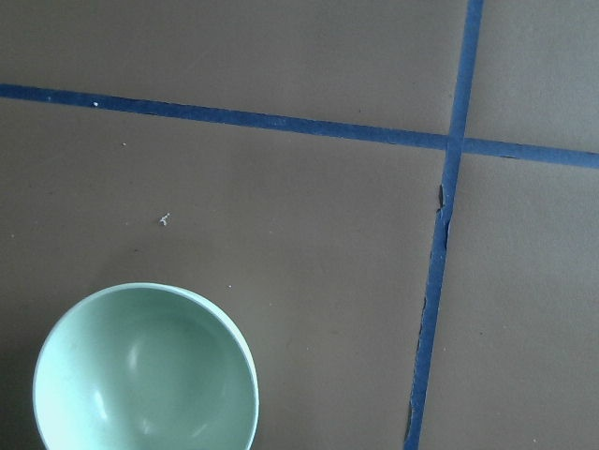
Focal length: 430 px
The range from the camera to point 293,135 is 0.295 m.
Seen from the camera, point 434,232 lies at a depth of 0.290 m.
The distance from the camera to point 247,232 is 0.299 m.
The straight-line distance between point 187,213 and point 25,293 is 0.133 m.
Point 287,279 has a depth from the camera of 0.298 m.
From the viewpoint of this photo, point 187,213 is 0.302 m away.
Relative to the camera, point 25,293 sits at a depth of 0.311 m.
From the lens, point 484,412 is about 0.291 m away.
